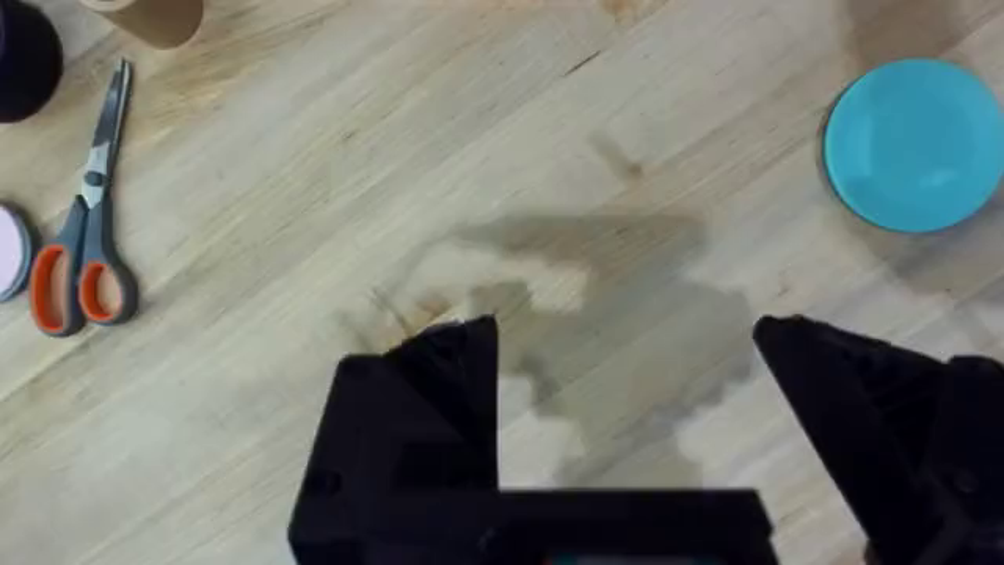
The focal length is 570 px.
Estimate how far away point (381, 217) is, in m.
0.42
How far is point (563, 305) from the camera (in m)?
0.41
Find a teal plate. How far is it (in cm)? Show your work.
Position in the image: (915, 127)
Opposite edges: (913, 60), (913, 231)
Size in pixels = 231 - 60 = 171 px
Actual size ≈ 11.4 cm
Distance = focal length * actual size / size in pixels = 570 * 11.4 / 171 = 38.0 cm
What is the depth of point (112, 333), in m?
0.43
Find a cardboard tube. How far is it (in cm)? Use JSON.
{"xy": [162, 22], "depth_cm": 40.4}
